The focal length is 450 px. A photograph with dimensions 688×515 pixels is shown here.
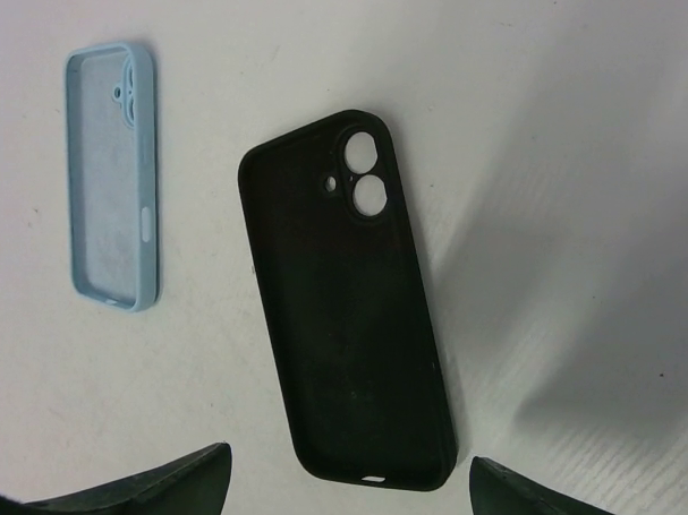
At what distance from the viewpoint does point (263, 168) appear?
0.616ft

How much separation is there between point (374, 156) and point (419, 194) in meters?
0.02

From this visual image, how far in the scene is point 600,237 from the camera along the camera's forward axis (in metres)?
0.14

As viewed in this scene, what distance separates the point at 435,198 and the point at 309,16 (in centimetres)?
8.1

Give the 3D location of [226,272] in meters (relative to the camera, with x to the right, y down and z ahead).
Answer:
(-0.061, 0.008, 0.231)

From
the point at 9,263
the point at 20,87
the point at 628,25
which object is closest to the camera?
the point at 628,25

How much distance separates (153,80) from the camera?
213 mm

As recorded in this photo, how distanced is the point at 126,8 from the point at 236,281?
139 mm

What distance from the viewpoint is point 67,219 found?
297mm

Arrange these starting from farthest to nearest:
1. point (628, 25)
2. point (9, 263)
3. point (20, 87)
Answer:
point (9, 263) → point (20, 87) → point (628, 25)

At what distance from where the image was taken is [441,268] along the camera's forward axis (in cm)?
16.8

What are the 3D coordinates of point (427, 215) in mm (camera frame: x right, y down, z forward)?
(31, -15, 163)

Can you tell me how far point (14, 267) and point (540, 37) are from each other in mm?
415

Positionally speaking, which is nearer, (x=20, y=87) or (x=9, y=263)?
(x=20, y=87)

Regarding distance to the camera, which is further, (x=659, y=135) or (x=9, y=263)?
(x=9, y=263)

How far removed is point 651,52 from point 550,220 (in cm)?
5.2

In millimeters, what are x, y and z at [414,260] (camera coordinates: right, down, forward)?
(26, 1, 167)

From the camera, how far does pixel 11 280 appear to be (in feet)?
1.24

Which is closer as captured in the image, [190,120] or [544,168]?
[544,168]

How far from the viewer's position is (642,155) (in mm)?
123

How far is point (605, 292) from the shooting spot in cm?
14.0

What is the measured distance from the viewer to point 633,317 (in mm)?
139

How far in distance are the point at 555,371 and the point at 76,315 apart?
33.0cm
